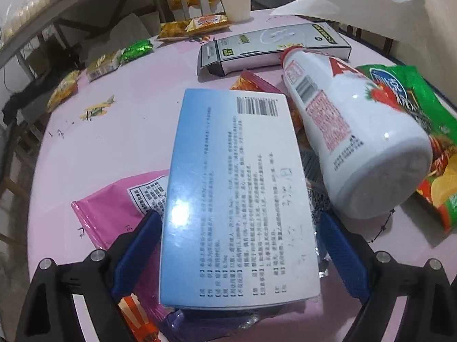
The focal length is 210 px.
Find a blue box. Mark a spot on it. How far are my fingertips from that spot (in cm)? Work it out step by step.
Where the fingertips would meet: at (237, 211), depth: about 13.1 cm
Blue box: at (238, 197), depth: about 9.4 cm
Forward = object depth - fingertip depth = 9.4 - 13.1 = -3.7 cm
Right of the fingertips: about 0.1 cm
Down from the fingertips: about -1.6 cm
Total distance = sqrt(forward^2 + right^2 + down^2) = sqrt((-3.7)^2 + 0.1^2 + (-1.6)^2) = 4.0 cm
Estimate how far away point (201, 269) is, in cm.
7.3
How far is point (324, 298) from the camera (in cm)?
10.0
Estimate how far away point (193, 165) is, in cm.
10.1
